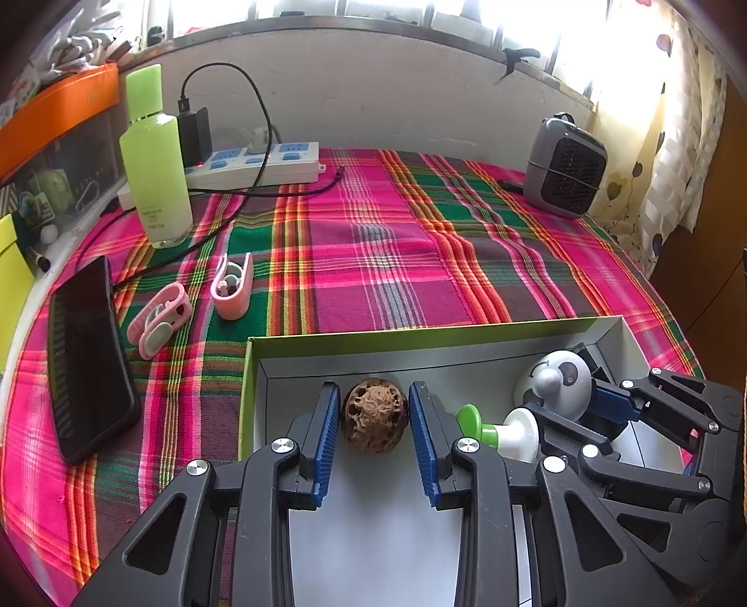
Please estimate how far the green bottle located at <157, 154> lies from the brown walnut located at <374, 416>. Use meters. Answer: It's about 0.22 meters.
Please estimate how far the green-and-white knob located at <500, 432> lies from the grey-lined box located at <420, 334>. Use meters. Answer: It's about 0.06 meters.
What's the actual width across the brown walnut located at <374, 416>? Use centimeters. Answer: It measures about 3 centimeters.
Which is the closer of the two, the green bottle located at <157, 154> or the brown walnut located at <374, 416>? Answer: Closer: the brown walnut
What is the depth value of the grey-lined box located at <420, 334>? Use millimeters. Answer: Approximately 125 millimeters.
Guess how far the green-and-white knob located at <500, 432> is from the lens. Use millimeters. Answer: 105 millimeters or so.
